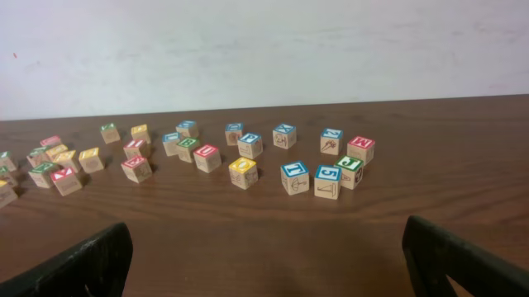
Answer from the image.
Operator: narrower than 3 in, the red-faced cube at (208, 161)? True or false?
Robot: True
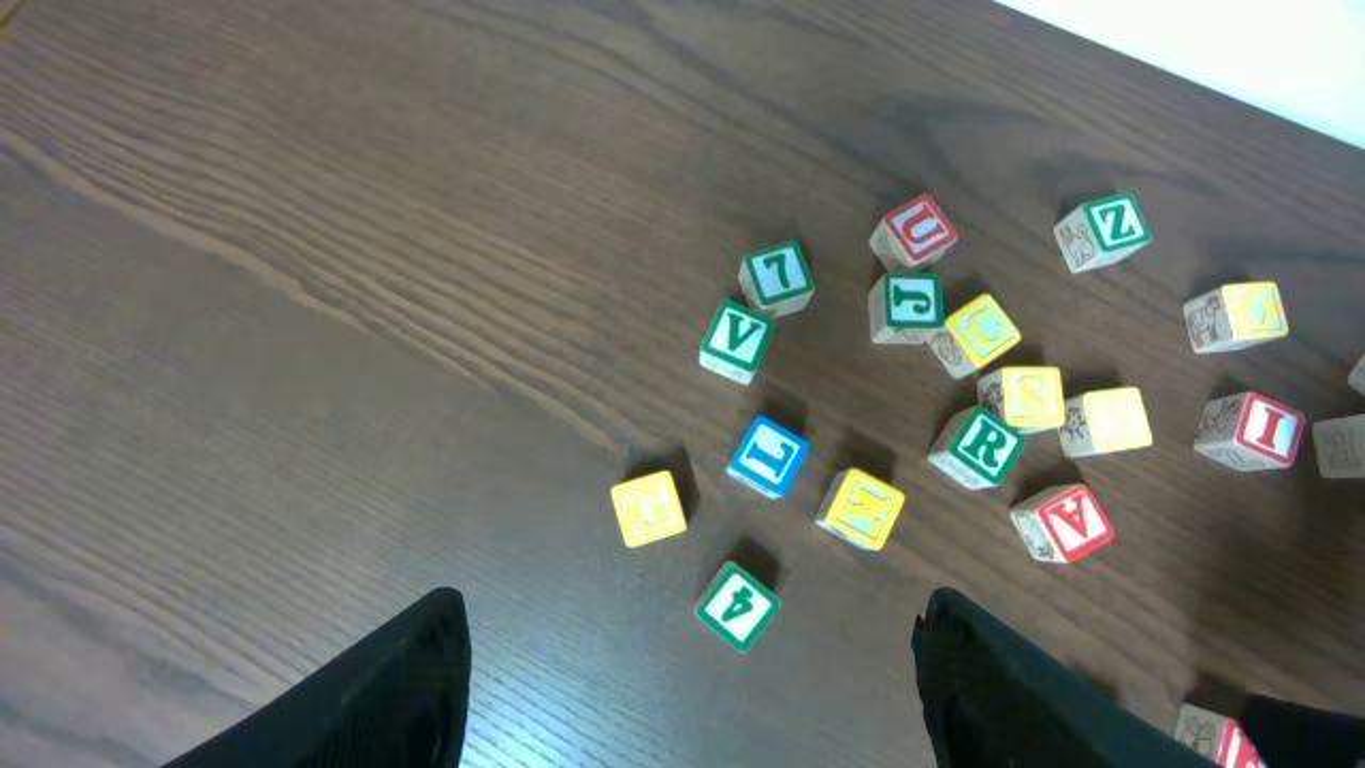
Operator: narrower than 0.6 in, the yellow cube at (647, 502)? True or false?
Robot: False
